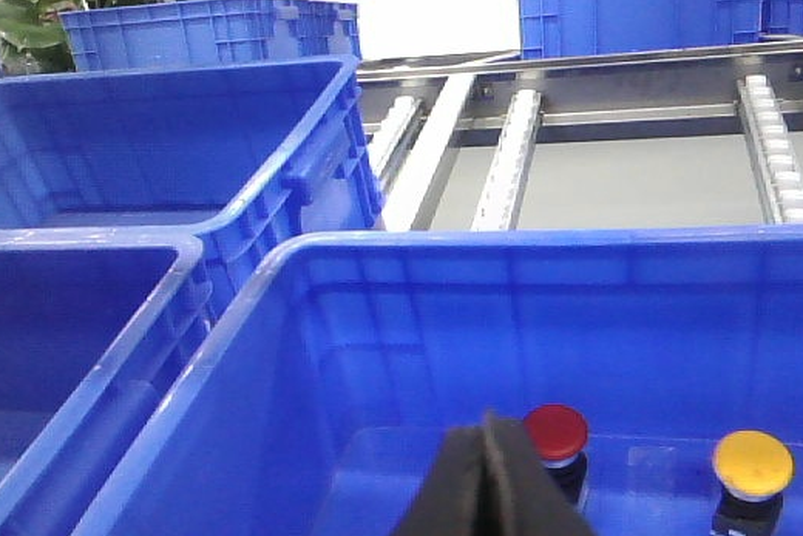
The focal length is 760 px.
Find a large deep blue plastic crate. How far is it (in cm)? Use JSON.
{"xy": [221, 28], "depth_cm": 153.8}
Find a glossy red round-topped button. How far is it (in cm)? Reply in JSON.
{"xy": [555, 425], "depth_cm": 43.1}
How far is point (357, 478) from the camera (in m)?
0.51
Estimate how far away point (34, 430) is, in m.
0.59
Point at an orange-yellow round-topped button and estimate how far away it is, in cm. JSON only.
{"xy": [754, 464], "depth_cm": 39.0}
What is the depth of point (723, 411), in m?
0.48
